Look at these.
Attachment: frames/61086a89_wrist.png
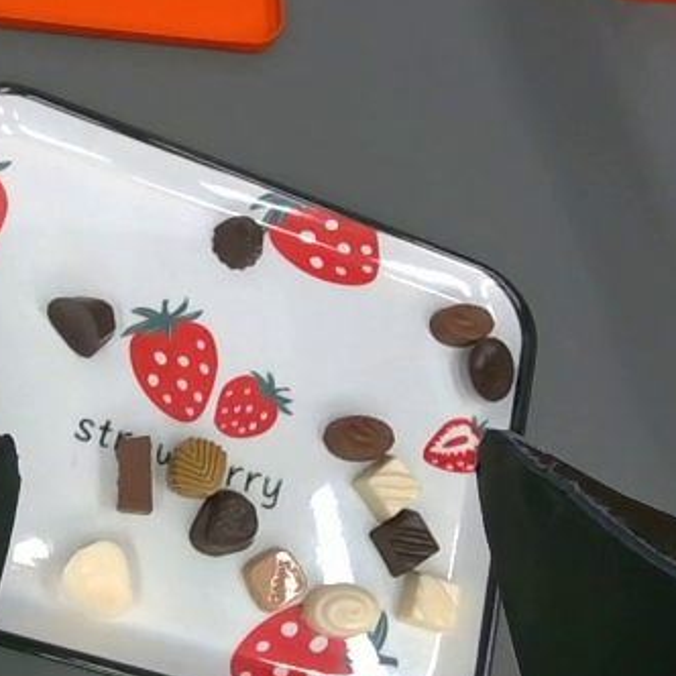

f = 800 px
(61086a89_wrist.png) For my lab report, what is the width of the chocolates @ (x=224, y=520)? approx. 29 mm
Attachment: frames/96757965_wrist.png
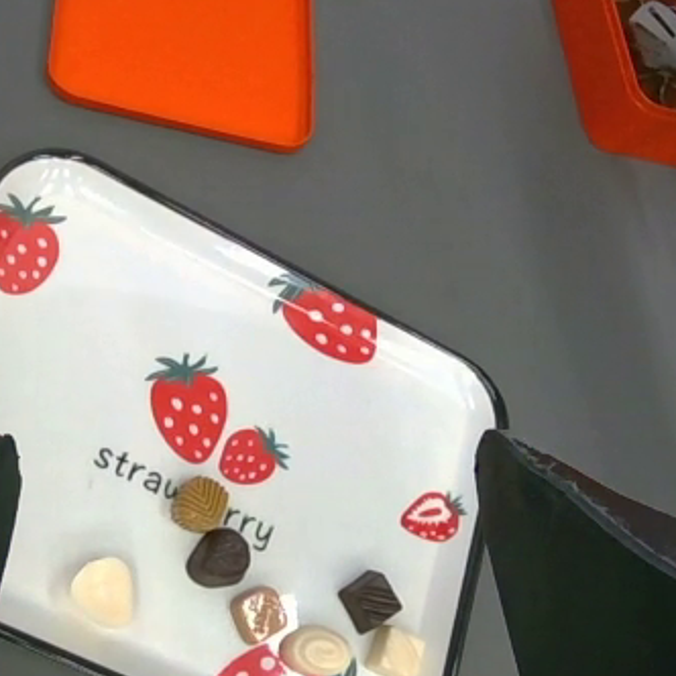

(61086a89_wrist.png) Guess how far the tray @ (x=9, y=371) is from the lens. approx. 387 mm
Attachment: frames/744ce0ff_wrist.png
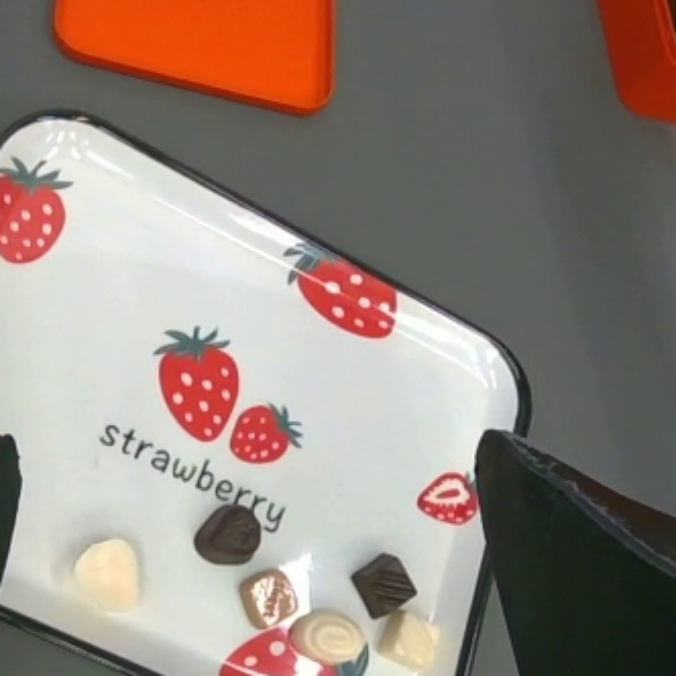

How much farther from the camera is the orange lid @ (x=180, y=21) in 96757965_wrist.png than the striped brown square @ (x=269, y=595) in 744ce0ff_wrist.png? 158 mm
